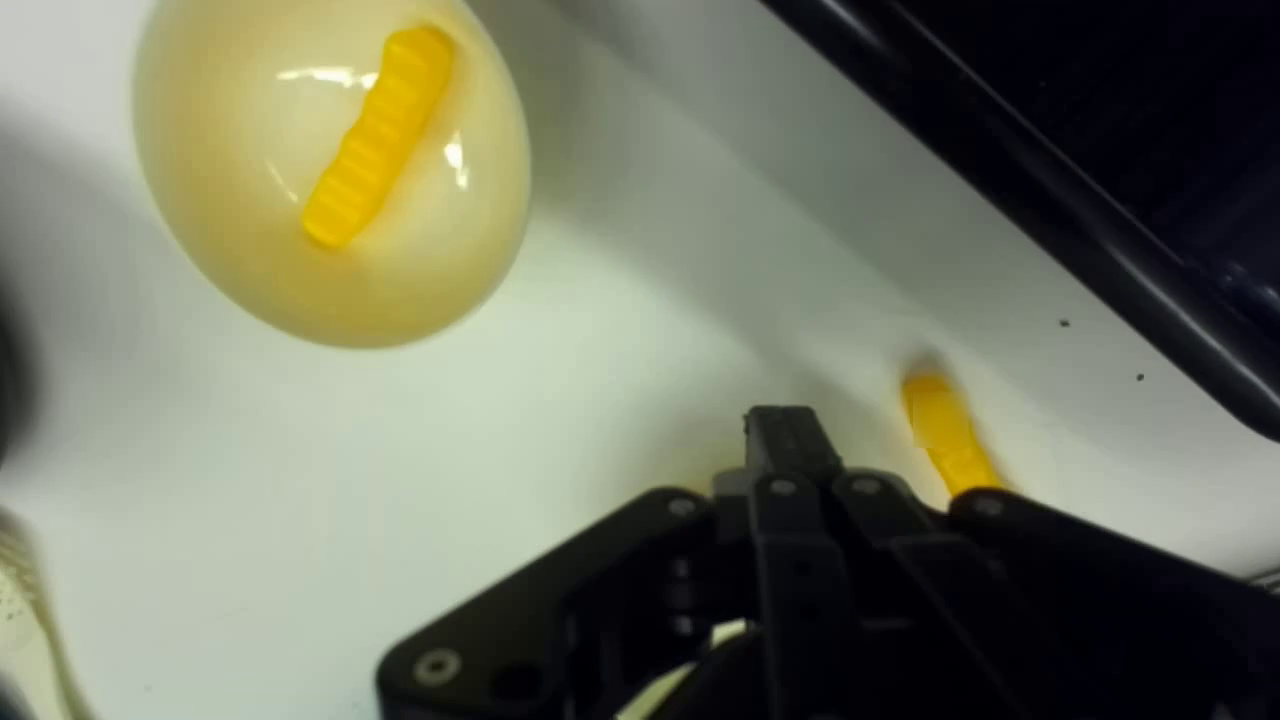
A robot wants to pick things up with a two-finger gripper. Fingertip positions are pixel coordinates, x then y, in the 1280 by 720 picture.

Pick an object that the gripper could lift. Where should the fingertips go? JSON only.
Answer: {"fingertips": [[878, 460], [1014, 404]]}

